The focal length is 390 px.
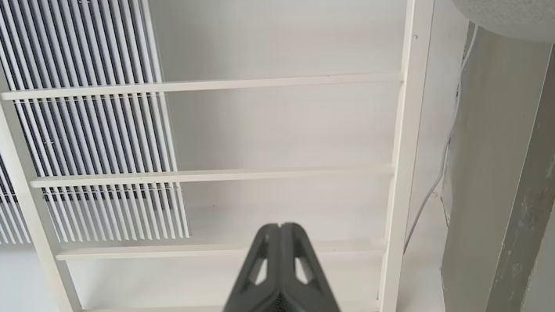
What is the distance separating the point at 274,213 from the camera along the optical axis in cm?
108.9

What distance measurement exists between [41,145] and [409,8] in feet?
2.675

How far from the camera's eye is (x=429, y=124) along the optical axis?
1.015 metres

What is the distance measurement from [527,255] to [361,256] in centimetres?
41.6

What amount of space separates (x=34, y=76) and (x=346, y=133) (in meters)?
0.748

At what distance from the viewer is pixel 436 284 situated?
1006mm

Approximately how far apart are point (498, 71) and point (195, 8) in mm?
681

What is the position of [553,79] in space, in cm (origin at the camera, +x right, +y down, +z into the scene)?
(43.7, -12.1, 61.0)

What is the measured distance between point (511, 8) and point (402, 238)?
640 millimetres

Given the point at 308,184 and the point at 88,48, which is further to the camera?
the point at 308,184

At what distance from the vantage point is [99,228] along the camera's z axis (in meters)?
0.923

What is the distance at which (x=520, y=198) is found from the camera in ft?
2.221

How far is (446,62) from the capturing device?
3.145ft

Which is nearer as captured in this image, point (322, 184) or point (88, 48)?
point (88, 48)

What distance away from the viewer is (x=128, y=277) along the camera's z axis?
40.56 inches

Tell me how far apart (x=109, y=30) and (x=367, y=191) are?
29.42 inches

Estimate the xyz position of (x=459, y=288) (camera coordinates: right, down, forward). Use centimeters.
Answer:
(44.8, 32.2, 89.6)

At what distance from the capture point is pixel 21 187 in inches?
32.66

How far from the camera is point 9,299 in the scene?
1.028 meters

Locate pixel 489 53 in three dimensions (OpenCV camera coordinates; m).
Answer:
(0.427, -0.205, 0.784)
